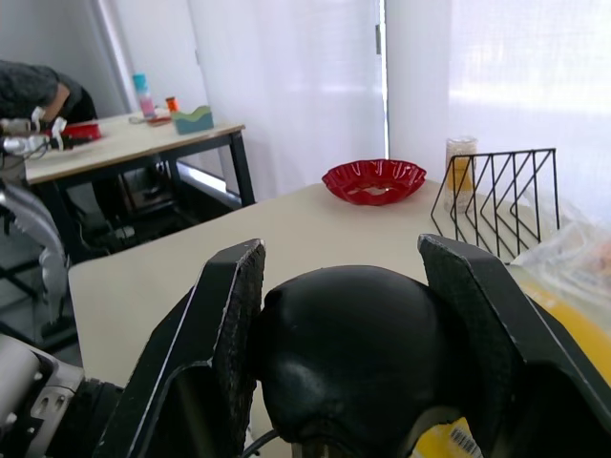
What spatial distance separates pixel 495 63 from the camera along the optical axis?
2.503ft

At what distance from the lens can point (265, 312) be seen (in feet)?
0.265

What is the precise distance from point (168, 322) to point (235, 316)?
0.040ft

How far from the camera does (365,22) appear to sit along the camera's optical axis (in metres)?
1.031

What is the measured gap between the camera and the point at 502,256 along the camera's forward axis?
575mm

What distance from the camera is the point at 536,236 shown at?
611 mm

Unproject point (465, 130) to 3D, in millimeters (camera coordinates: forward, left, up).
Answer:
(860, -367, 221)

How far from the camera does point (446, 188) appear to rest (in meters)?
0.722

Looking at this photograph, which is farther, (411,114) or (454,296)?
(411,114)

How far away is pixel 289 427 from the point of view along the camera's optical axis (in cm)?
6.5

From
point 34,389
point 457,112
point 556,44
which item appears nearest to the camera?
point 34,389

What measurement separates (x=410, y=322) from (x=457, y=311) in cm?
1.4

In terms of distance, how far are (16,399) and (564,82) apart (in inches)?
34.34

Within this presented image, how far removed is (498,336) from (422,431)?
0.067 feet

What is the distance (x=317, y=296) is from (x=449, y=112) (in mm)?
919

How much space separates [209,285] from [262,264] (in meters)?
0.024

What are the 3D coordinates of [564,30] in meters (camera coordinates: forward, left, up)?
(0.647, -0.451, 0.342)

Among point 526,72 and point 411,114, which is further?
point 411,114

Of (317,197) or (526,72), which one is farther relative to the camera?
(317,197)

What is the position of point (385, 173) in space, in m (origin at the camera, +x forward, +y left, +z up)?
(0.927, -0.194, 0.130)

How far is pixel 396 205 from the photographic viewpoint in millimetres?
801

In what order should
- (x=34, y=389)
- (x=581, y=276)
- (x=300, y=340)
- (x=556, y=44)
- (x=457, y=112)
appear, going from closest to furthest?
(x=300, y=340) < (x=34, y=389) < (x=581, y=276) < (x=556, y=44) < (x=457, y=112)

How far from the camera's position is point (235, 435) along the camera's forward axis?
0.219 feet
